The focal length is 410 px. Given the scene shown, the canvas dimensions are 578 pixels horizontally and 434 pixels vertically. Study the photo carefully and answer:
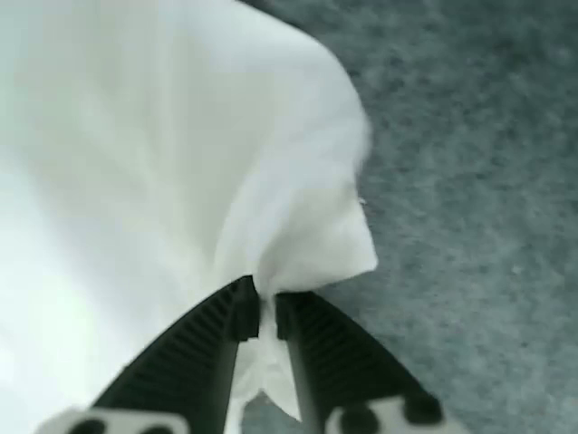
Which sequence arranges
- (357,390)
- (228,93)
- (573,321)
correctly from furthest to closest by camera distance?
(573,321) → (228,93) → (357,390)

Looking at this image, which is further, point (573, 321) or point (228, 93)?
point (573, 321)

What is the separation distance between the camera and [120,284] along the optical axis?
15.7cm

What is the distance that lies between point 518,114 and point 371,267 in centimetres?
7.0

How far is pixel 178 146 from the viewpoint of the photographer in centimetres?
13.6

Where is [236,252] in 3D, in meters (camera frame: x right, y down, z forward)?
(-0.018, 0.012, 0.143)

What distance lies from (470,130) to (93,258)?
0.463 ft

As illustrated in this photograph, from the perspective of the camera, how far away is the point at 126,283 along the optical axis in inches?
6.18

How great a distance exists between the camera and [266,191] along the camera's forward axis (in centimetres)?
13.5

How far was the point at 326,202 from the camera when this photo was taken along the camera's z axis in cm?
13.6

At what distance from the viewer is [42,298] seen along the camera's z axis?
0.160m

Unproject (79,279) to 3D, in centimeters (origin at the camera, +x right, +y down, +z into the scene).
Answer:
(-8.0, 2.4, 15.7)

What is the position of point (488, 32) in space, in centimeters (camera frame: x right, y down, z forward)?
(6.1, -5.6, 12.5)

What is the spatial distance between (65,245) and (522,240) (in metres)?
0.165

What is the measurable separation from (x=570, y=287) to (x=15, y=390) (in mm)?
226

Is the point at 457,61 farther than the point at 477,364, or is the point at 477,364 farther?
the point at 477,364

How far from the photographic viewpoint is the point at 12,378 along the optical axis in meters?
0.173

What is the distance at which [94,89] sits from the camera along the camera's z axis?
5.24 inches

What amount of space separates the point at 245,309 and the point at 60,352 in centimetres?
10.0

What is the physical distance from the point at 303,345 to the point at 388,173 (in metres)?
0.071

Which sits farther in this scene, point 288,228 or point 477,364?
point 477,364

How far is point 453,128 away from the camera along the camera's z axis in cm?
13.5

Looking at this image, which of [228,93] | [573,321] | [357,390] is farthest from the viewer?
[573,321]
